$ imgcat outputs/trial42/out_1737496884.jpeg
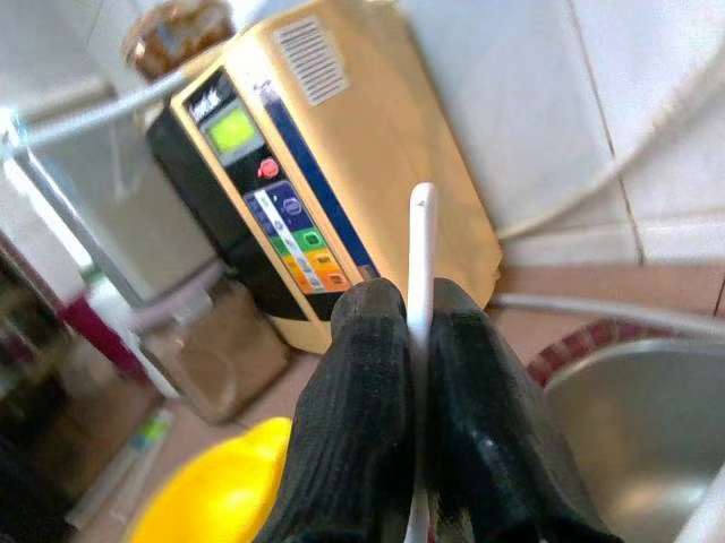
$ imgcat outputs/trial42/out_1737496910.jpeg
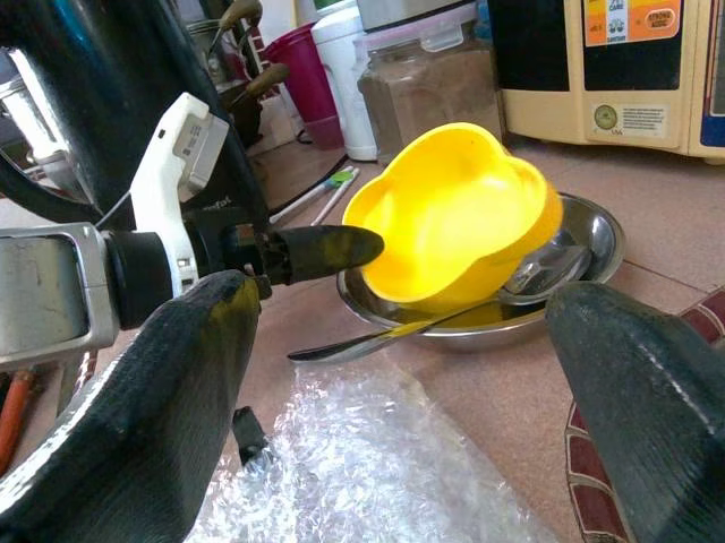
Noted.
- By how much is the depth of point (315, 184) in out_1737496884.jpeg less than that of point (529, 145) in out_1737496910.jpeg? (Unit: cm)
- 14.0 cm
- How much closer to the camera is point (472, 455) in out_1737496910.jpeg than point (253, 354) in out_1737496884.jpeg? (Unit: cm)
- 31.9 cm
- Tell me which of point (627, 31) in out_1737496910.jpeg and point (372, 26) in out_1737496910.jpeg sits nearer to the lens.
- point (627, 31) in out_1737496910.jpeg
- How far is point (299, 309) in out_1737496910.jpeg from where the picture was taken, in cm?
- 31.8 cm
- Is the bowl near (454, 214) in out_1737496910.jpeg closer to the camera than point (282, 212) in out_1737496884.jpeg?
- yes
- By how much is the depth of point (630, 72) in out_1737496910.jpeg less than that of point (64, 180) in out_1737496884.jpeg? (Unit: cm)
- 9.1 cm
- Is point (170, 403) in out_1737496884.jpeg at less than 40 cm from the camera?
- no
